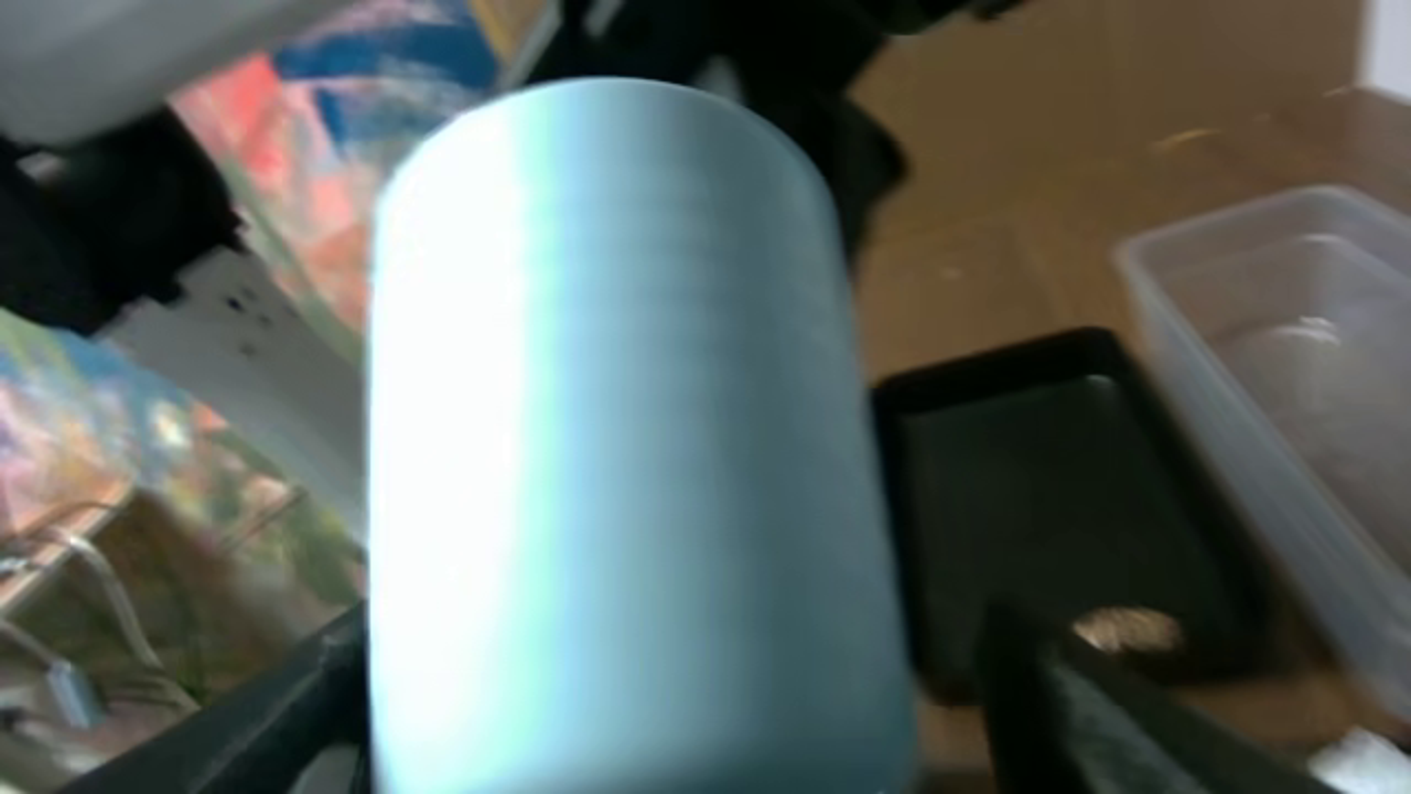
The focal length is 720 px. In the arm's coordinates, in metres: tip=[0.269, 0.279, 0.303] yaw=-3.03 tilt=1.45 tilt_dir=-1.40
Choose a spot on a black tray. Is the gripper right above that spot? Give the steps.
Black tray: pixel (1061, 510)
Going straight down, the gripper lands at: (697, 656)
Gap right in the picture ≈ 0.117 m
Gap up in the picture ≈ 0.289 m
Picture right, in the arm's axes = (cos(yaw), sin(yaw)) = (cos(-3.03), sin(-3.03)) = (-0.994, -0.111)
Picture up, in the arm's axes = (-sin(yaw), cos(yaw)) = (0.111, -0.994)
Move = gap right × picture right + gap up × picture up = 0.117 × (-0.994, -0.111) + 0.289 × (0.111, -0.994) = (-0.084, -0.300) m
Goal = tip + move = (0.269, 0.279) + (-0.084, -0.300) = (0.185, -0.021) m
Length of the move = √((-0.084)² + (-0.300)²) = 0.312 m
Lined up (within 0.02 m)? 0.312 ≥ 0.02, so no
